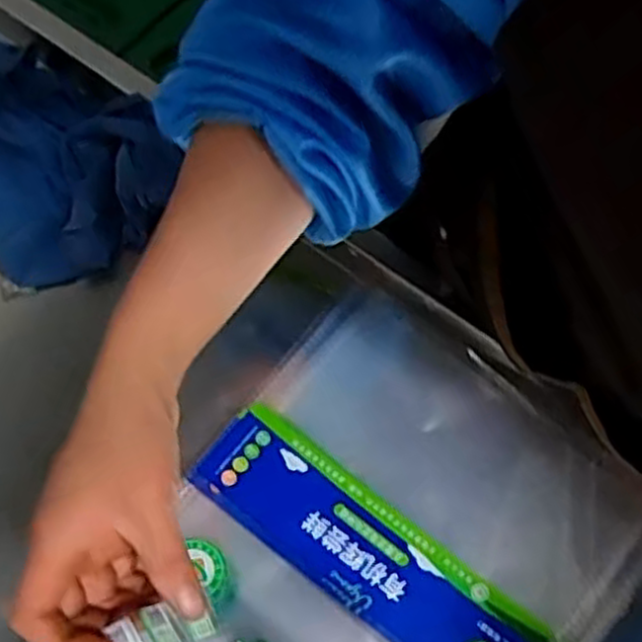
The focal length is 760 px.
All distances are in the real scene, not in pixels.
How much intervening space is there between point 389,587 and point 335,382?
0.481 feet

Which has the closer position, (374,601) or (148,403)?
(148,403)

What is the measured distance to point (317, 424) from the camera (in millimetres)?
535

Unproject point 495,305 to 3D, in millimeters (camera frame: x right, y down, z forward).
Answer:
(102, -8, 458)

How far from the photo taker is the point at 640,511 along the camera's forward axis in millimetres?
504

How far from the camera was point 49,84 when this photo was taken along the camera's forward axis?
2.042 feet

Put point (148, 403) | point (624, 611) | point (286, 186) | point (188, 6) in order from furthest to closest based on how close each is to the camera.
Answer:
point (188, 6)
point (624, 611)
point (286, 186)
point (148, 403)

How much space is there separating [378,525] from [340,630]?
72 millimetres

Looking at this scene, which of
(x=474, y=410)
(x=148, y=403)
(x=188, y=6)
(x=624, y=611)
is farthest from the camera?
(x=188, y=6)

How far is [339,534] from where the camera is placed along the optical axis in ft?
1.637

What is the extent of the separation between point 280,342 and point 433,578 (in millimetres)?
207

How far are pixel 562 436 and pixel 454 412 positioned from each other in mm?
74

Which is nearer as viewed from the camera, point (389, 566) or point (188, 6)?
point (389, 566)

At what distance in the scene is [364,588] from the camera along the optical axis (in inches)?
19.06

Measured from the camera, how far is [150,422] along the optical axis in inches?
13.87

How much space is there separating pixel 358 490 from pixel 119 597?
0.639 ft

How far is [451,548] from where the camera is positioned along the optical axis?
1.636 ft

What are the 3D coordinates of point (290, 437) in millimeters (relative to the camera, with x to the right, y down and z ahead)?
(-21, 81, 525)

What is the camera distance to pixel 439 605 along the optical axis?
483 millimetres

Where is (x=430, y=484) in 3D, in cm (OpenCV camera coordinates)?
(7.4, 11.3, 51.9)

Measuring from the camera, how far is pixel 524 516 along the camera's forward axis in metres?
0.507

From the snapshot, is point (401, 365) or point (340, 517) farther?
point (401, 365)

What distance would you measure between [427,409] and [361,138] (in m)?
0.232
